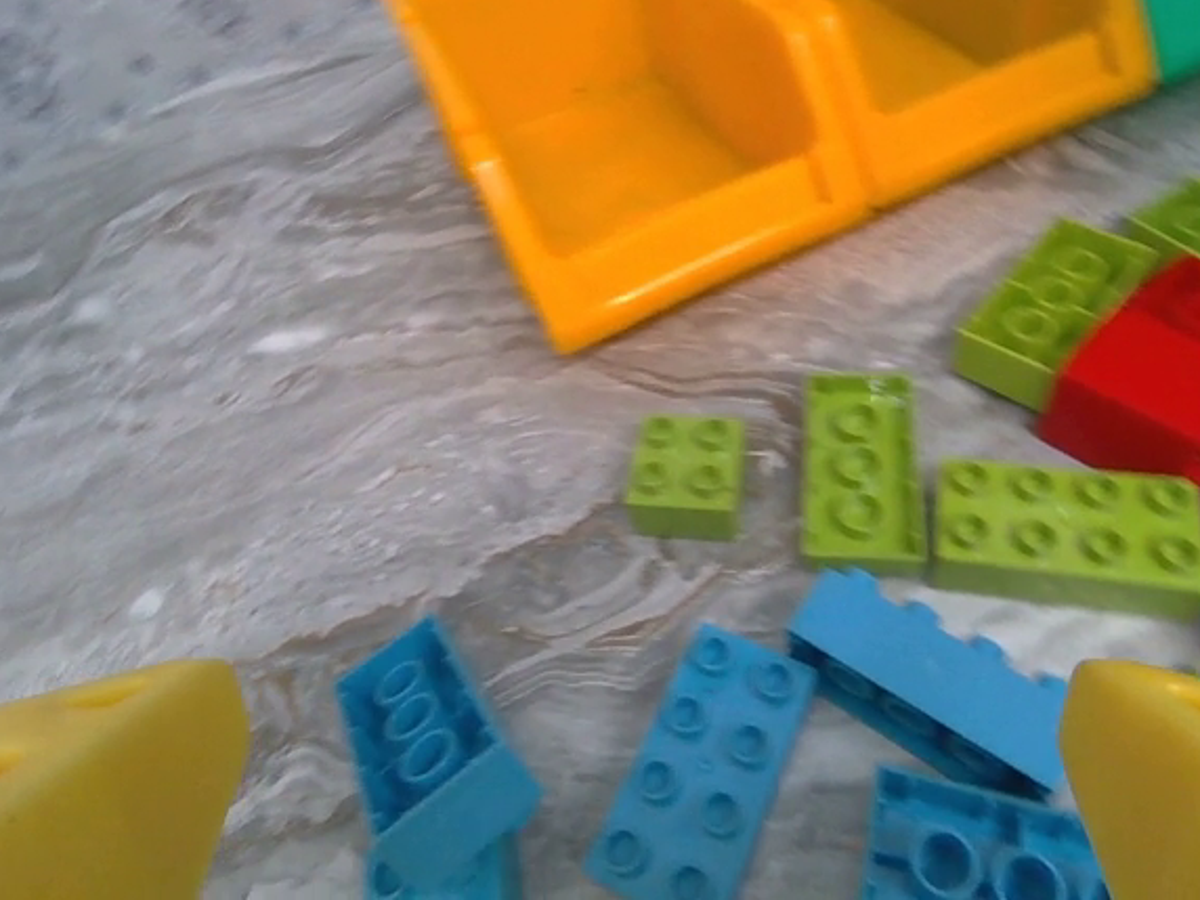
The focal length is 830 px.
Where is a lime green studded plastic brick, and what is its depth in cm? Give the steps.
Position in the image: (1081, 538)
Edge pixels: (1070, 603), (1087, 470)
Apparent size = sqrt((1087 - 1070)**2 + (603 - 470)**2) = 134 px
Actual size ~ 3.5 cm
Depth = focal length * actual size / apparent size = 830 * 3.5 / 134 = 21.7 cm
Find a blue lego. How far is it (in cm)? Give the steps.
Position in the image: (699, 789)
Edge pixels: (643, 749), (769, 806)
Apparent size = sqrt((769 - 643)**2 + (806 - 749)**2) = 138 px
Actual size ~ 3.1 cm
Depth = focal length * actual size / apparent size = 830 * 3.1 / 138 = 18.6 cm
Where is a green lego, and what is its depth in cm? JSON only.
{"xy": [1081, 271], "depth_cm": 26.6}
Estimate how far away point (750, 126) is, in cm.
32.4
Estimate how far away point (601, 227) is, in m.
0.339
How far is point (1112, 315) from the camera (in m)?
0.234
